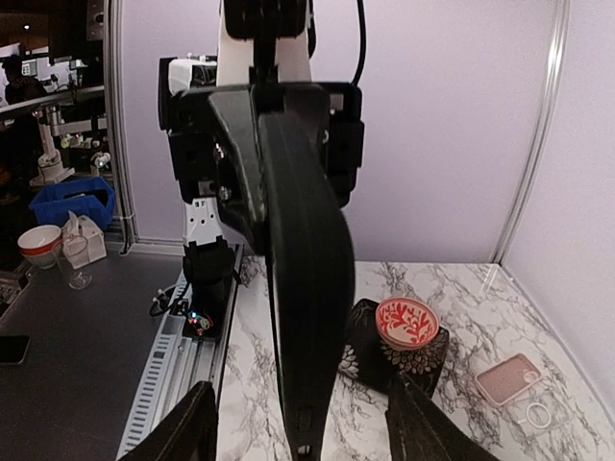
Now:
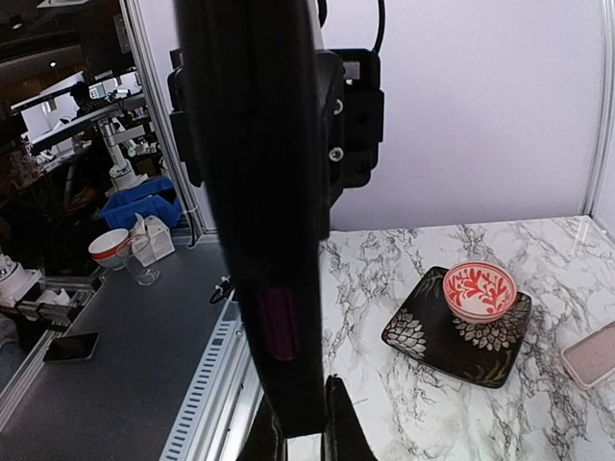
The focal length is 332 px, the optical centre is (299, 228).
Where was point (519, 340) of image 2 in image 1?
[439, 366]
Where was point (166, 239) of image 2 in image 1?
[100, 243]
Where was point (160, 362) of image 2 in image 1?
[100, 372]
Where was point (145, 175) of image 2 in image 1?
[72, 169]
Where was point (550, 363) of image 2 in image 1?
[465, 385]
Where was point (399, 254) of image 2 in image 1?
hidden
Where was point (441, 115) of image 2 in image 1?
[382, 163]
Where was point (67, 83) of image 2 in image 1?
[2, 52]
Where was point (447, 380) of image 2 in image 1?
[379, 398]
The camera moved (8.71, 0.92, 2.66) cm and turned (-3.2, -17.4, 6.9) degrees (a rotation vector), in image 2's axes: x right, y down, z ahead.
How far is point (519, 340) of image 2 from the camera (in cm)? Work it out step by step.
In image 1: (439, 366)
Lens distortion: too large to triangulate
Estimated depth ≈ 37.7 cm
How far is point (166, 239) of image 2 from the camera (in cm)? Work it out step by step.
In image 1: (100, 243)
Lens distortion: too large to triangulate
Estimated depth ≈ 77.9 cm
